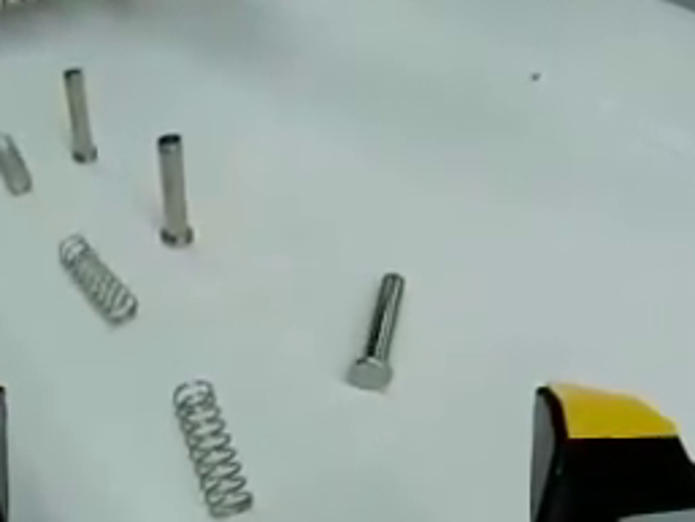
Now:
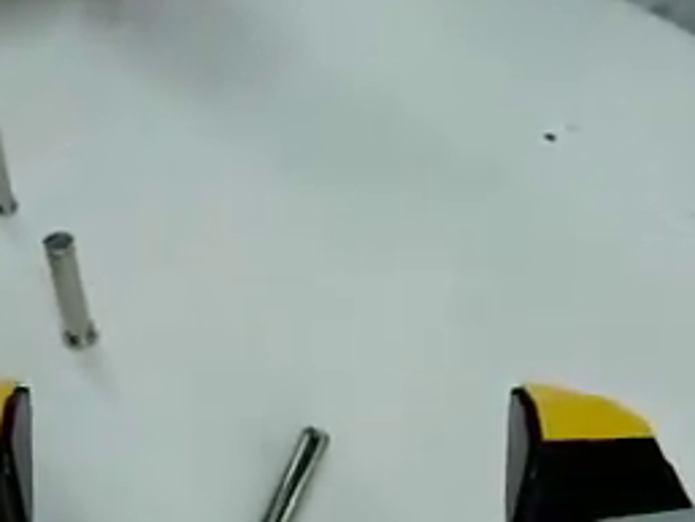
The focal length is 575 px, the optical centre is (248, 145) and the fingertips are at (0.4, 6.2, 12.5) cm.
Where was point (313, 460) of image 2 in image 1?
[396, 295]
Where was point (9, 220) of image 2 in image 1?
[90, 165]
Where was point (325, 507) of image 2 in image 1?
[413, 332]
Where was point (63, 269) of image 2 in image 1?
[171, 165]
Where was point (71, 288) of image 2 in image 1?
[176, 187]
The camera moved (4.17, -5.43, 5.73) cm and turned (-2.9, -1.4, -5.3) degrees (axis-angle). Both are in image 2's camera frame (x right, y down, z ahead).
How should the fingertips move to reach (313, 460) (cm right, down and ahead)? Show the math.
In image 1: (396, 295)
Lens distortion: too large to triangulate
Depth ≈ 18.8 cm
Right of the camera ≈ 2.4 cm
Down from the camera ≈ 11.6 cm
Offset = (right, down, depth) - fingertips = (2.4, 11.6, 18.8) - (0.4, 6.2, 12.5) = (2.0, 5.4, 6.3) cm
Between the fingers? no
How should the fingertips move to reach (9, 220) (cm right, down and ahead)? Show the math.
In image 1: (90, 165)
Lens distortion: too large to triangulate
Depth ≈ 29.0 cm
Right of the camera ≈ -13.0 cm
Down from the camera ≈ 4.1 cm
Offset = (right, down, depth) - fingertips = (-13.0, 4.1, 29.0) - (0.4, 6.2, 12.5) = (-13.4, -2.1, 16.5) cm
Between the fingers? no
